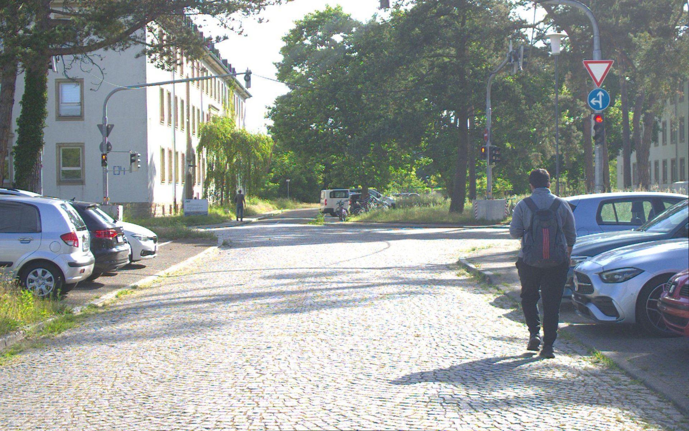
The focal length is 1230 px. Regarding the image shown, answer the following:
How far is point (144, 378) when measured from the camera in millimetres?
10013

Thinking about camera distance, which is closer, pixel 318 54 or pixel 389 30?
pixel 389 30

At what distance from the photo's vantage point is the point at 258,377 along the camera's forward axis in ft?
32.7

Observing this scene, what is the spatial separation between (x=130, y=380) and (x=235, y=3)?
84.2ft

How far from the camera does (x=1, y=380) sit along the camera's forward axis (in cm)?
1043

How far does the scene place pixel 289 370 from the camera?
10447mm

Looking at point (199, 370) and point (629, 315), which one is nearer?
point (199, 370)

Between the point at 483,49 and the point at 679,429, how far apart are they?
56282 millimetres

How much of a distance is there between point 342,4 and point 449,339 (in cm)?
6622

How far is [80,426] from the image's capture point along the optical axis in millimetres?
8087

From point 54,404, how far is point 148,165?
49.2 meters

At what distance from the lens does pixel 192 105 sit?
7988cm

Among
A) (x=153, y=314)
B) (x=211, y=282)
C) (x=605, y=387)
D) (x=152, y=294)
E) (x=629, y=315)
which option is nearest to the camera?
(x=605, y=387)

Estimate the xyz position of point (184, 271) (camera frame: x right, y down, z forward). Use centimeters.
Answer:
(-326, 124, 2541)

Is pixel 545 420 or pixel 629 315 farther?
pixel 629 315

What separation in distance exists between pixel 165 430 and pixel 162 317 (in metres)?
7.46

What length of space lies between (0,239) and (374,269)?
343 inches

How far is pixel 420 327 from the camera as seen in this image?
1376cm

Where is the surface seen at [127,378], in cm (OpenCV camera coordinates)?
(-175, 136, 1004)

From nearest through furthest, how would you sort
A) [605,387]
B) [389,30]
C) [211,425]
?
[211,425], [605,387], [389,30]

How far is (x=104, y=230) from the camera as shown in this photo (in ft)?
66.2

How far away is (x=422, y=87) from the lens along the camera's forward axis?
202ft

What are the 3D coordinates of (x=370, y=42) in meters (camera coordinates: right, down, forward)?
(1.70, -10.18, 74.77)
